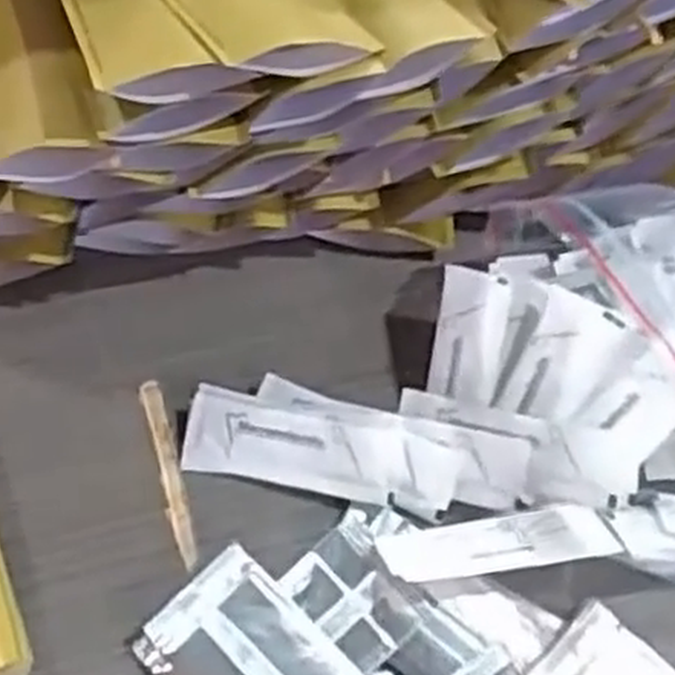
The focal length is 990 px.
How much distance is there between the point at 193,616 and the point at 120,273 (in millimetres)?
172

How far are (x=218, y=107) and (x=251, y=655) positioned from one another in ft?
0.711

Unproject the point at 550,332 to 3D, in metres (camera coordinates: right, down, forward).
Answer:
(0.093, -0.005, 0.465)

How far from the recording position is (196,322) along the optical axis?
19.05 inches

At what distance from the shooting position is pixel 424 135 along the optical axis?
18.51 inches

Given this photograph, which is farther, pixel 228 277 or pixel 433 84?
pixel 228 277

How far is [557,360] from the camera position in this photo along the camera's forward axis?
1.517ft

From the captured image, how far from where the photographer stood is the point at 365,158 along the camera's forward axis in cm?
47.7

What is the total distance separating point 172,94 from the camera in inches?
15.94

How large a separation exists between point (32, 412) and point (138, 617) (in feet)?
0.343

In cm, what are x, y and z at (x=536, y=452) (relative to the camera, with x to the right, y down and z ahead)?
(8.2, 4.5, 45.0)

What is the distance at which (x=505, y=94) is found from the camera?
46.5 cm

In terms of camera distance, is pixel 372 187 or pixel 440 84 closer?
pixel 440 84

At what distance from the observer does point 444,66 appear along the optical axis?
17.39 inches

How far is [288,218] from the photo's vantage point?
1.604 ft

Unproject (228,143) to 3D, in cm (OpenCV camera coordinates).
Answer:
(-4.8, -8.6, 42.9)

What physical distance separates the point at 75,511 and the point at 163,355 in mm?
82

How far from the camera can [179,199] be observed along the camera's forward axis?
1.541 ft

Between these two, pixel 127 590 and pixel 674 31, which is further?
pixel 674 31

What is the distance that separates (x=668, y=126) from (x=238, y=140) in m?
0.207

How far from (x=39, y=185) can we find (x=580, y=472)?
0.262 metres
